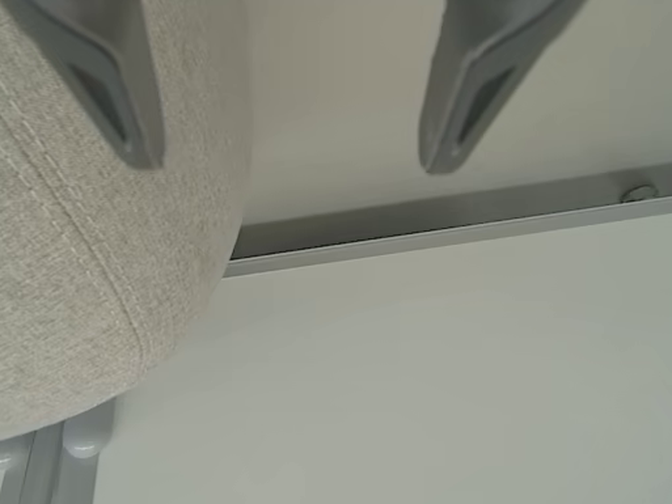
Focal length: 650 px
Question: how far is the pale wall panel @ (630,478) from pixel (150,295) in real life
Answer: 395 millimetres

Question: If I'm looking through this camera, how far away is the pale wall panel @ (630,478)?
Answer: 474 millimetres

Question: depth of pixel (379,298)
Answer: 586 millimetres

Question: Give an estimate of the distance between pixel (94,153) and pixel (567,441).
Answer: 430 millimetres

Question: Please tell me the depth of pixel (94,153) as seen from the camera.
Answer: 181 millimetres

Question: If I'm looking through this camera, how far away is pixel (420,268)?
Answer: 602 millimetres

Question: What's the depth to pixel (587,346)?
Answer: 539 millimetres

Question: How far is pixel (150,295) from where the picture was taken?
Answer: 233 millimetres

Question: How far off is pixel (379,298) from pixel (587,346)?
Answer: 178 millimetres

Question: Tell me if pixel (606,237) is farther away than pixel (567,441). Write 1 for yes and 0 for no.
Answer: 1

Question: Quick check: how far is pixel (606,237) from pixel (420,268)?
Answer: 176 millimetres

